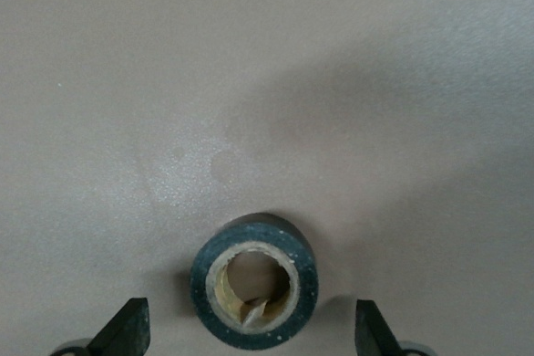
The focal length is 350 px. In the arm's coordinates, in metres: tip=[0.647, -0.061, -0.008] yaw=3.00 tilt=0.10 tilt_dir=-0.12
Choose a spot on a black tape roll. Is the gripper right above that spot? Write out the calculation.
Black tape roll: pixel (254, 280)
Spot straight below the gripper: (252, 322)
Gap right in the image ~ 0.003 m
Gap up in the image ~ 0.023 m
Image right, in the arm's axes = (cos(yaw), sin(yaw)) = (cos(3.00), sin(3.00)) = (-0.990, 0.141)
Image up, in the arm's axes = (-sin(yaw), cos(yaw)) = (-0.141, -0.990)
Move = gap right * image right + gap up * image up = 0.003 * (-0.990, 0.141) + 0.023 * (-0.141, -0.990) = (-0.006, -0.022) m
Target = tip + move = (0.647, -0.061) + (-0.006, -0.022) = (0.641, -0.083) m
Distance to move = sqrt((-0.006)**2 + (-0.022)**2) = 0.023 m
Lined up (within 0.02 m)? 0.023 >= 0.02, so no
